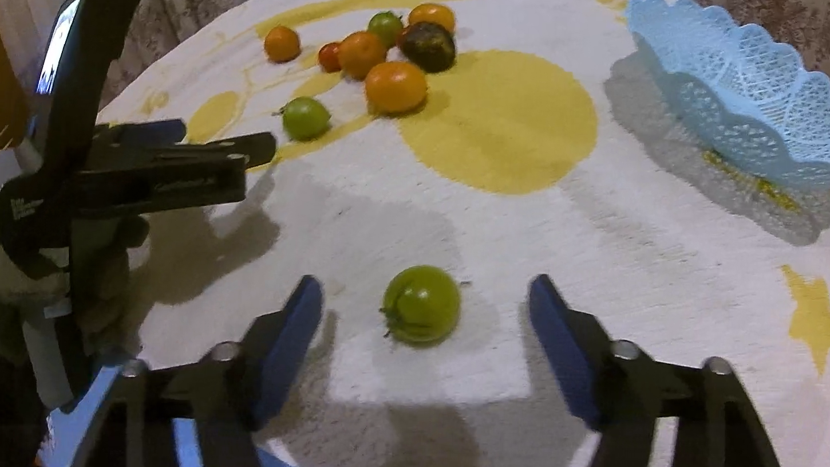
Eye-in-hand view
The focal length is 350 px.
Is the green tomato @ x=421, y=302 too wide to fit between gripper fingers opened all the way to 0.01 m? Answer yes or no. Yes.
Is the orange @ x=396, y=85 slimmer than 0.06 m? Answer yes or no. Yes.
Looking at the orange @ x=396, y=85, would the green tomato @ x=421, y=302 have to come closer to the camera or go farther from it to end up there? farther
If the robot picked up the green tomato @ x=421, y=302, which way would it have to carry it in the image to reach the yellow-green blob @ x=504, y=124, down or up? up
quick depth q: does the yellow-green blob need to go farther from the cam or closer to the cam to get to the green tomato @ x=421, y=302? closer
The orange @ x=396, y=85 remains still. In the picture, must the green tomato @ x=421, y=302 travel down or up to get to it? up
